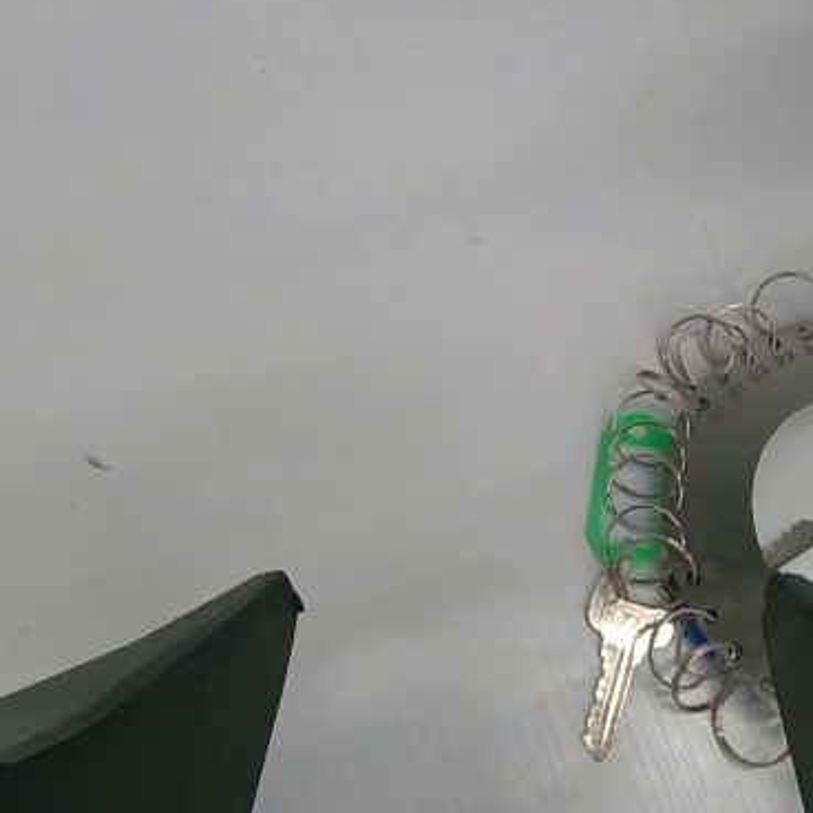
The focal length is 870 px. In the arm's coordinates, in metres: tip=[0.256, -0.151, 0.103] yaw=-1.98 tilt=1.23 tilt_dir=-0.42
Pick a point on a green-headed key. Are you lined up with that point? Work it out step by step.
Green-headed key: at (630, 500)
Going straight down, the gripper lands at: (513, 669)
Gap right in the image: about 0.033 m
Gap up in the image: about 0.049 m
Image right, in the arm's axes = (cos(yaw), sin(yaw)) = (cos(-1.98), sin(-1.98)) = (-0.398, -0.917)
Image up, in the arm's axes = (-sin(yaw), cos(yaw)) = (0.917, -0.398)
Move = gap right * image right + gap up * image up = 0.033 * (-0.398, -0.917) + 0.049 * (0.917, -0.398) = (0.032, -0.050) m
Goal = tip + move = (0.256, -0.151) + (0.032, -0.050) = (0.288, -0.201) m
Distance to move = sqrt(0.032^2 + (-0.050)^2) = 0.059 m
Lined up (within 0.02 m)? 0.059 >= 0.02, so no
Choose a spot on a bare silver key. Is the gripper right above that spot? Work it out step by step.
Bare silver key: at (615, 670)
Going straight down, the gripper lands at: (513, 669)
Gap right in the image: about 0.027 m
Gap up in the image: about 0.000 m
Image right, in the arm's axes = (cos(yaw), sin(yaw)) = (cos(-1.98), sin(-1.98)) = (-0.398, -0.917)
Image up, in the arm's axes = (-sin(yaw), cos(yaw)) = (0.917, -0.398)
Move = gap right * image right + gap up * image up = 0.027 * (-0.398, -0.917) + 0.000 * (0.917, -0.398) = (-0.011, -0.025) m
Goal = tip + move = (0.256, -0.151) + (-0.011, -0.025) = (0.245, -0.176) m
Distance to move = sqrt((-0.011)^2 + (-0.025)^2) = 0.027 m
Lined up (within 0.02 m)? 0.027 >= 0.02, so no
